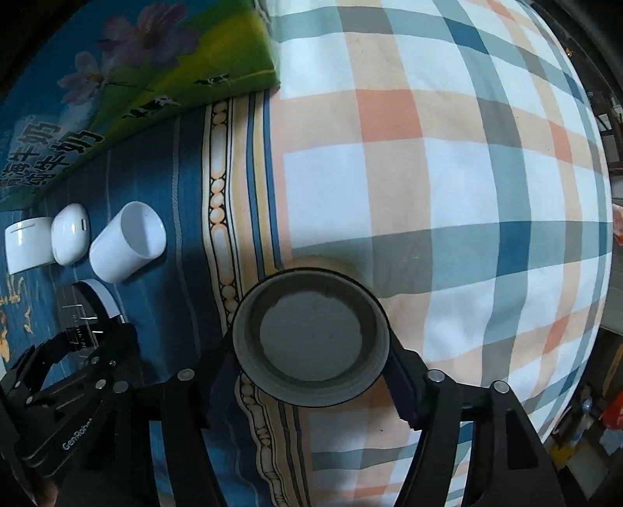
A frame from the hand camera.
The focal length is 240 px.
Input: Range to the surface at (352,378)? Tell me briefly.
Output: Roughly 87 mm.
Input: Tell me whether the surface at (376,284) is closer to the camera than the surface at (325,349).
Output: no
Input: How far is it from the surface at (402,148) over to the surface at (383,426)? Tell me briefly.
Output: roughly 170 mm
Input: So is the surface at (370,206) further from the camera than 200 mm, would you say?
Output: no
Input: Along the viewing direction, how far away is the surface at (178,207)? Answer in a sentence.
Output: It's roughly 123 mm from the lens.
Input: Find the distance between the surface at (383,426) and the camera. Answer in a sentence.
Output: The depth is 131 mm.
